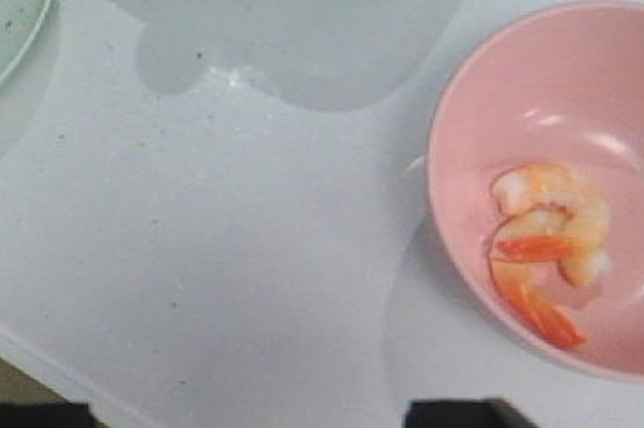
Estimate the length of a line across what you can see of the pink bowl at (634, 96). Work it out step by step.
True size ≈ 13.0 cm
Opposite edges: (618, 2), (618, 376)
Size in the image = 376 − 2 = 374 px
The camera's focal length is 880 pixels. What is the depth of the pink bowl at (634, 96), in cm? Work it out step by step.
Distance = focal length × true size / size in the image = 880 × 13.0 / 374 = 30.6 cm
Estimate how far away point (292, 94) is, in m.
0.365
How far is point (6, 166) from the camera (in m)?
0.351
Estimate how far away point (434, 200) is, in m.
0.289
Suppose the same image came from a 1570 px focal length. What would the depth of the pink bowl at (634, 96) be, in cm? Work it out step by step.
Distance = focal length × true size / size in the image = 1570 × 13.0 / 374 = 54.6 cm
